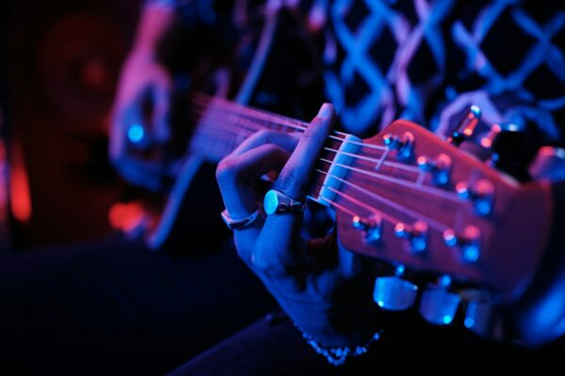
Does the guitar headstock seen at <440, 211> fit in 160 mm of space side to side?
Yes
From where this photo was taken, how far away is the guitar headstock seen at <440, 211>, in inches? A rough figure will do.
Roughly 13 in
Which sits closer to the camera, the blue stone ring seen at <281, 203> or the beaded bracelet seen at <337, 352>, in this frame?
The blue stone ring
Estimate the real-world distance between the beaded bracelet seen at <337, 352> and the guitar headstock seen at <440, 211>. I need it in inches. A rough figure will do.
Roughly 7 in
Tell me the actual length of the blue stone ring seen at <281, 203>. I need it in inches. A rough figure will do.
Roughly 1 in
